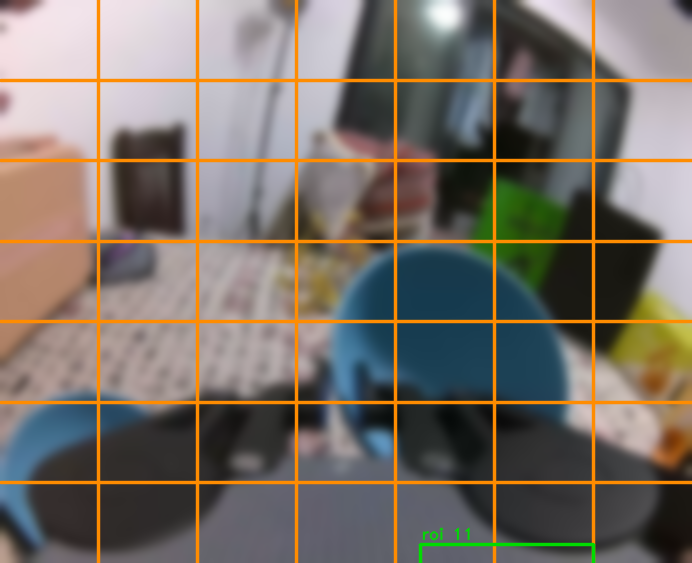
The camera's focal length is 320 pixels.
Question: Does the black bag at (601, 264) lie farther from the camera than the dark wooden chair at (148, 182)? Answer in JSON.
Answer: {"result": false}

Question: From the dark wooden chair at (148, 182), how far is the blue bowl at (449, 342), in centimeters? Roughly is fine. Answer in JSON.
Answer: {"result_cm": 96}

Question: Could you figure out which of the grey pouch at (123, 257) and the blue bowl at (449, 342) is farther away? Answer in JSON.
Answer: {"result": "grey pouch"}

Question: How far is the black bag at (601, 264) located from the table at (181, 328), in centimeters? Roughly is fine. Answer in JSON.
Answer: {"result_cm": 83}

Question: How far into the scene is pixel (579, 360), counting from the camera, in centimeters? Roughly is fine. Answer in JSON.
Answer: {"result_cm": 54}

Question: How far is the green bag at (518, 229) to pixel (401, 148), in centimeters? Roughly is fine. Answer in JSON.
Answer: {"result_cm": 62}

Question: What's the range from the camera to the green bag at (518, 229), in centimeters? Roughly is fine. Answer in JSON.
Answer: {"result_cm": 58}

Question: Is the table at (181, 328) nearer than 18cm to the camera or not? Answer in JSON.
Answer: {"result": false}

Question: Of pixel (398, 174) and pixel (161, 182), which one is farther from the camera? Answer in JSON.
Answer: {"result": "pixel (398, 174)"}

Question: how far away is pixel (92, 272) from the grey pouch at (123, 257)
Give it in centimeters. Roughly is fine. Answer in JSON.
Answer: {"result_cm": 8}

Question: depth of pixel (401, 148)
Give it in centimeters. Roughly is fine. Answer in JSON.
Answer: {"result_cm": 106}

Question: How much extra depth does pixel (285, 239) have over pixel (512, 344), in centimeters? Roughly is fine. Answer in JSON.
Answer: {"result_cm": 108}

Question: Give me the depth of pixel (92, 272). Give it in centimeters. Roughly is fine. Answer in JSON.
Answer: {"result_cm": 42}

